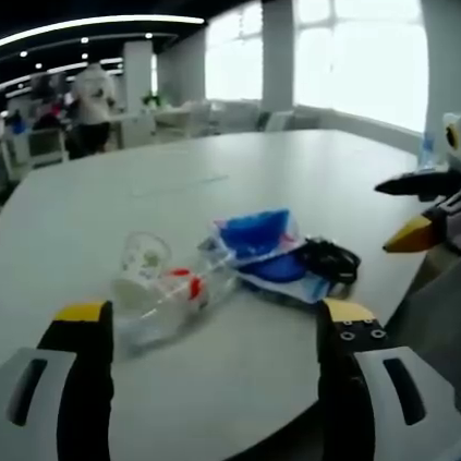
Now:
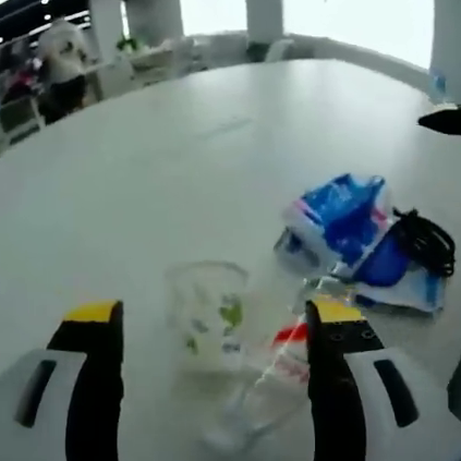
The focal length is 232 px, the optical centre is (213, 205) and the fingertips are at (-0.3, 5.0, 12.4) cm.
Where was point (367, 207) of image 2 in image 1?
[275, 231]
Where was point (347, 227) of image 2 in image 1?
[246, 238]
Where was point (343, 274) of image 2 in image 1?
[231, 263]
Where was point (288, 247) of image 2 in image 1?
[207, 248]
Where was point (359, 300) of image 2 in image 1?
[245, 284]
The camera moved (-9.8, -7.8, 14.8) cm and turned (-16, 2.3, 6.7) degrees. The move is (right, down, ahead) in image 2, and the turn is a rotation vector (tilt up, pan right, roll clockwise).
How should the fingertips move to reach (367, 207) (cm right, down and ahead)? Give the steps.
Same point in image 1: (275, 231)
Lens distortion: too large to triangulate
Depth by eye ≈ 22.4 cm
Right of the camera ≈ 17.8 cm
Down from the camera ≈ 0.2 cm
From the fingertips = (right, down, depth) - fingertips = (17.8, 0.2, 22.4) - (-0.3, 5.0, 12.4) = (18.1, -4.8, 10.0) cm
Between the fingers? no
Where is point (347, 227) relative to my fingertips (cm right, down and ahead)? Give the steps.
Same point in image 1: (246, 238)
Lens distortion: too large to triangulate
Depth by eye ≈ 20.7 cm
Right of the camera ≈ 13.6 cm
Down from the camera ≈ 2.2 cm
From the fingertips = (right, down, depth) - fingertips = (13.6, 2.2, 20.7) - (-0.3, 5.0, 12.4) = (13.9, -2.8, 8.3) cm
Between the fingers? no
